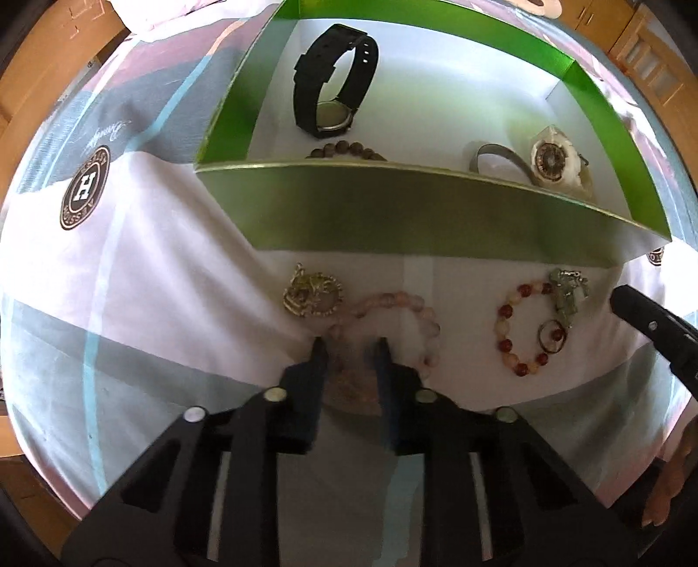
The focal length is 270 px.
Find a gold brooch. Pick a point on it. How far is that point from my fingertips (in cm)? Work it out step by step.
Where the fingertips would meet: at (348, 347), depth ≈ 13.1 cm
Gold brooch: at (316, 294), depth ≈ 12.7 cm
Forward = object depth - fingertip depth = 12.7 - 13.1 = -0.4 cm
Right of the fingertips ≈ -1.5 cm
Down from the fingertips ≈ -2.7 cm
Total distance = √(forward² + right² + down²) = √((-0.4)² + (-1.5)² + (-2.7)²) = 3.1 cm
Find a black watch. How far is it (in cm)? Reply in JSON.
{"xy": [328, 119], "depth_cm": 14.9}
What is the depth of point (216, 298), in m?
0.124
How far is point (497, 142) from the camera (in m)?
0.162
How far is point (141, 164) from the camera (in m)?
0.132
